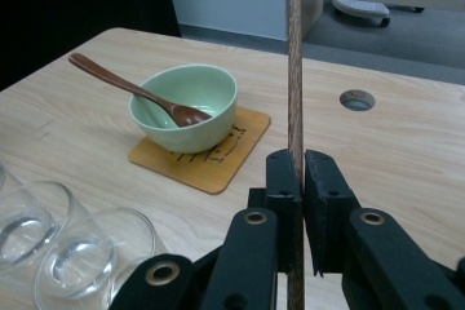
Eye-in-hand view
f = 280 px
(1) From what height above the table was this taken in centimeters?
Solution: 25.4 cm
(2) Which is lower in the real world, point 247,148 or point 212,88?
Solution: point 247,148
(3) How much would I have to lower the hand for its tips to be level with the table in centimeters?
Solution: 16.5 cm
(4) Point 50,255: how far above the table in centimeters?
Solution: 8.0 cm
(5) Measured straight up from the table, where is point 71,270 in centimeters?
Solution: 5.8 cm
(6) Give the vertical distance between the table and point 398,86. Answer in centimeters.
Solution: 0.0 cm
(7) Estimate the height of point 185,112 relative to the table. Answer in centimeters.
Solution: 4.1 cm
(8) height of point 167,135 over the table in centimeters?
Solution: 6.0 cm
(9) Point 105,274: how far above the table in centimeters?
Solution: 2.7 cm
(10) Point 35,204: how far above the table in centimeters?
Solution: 6.6 cm
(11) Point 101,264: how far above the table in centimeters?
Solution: 3.7 cm
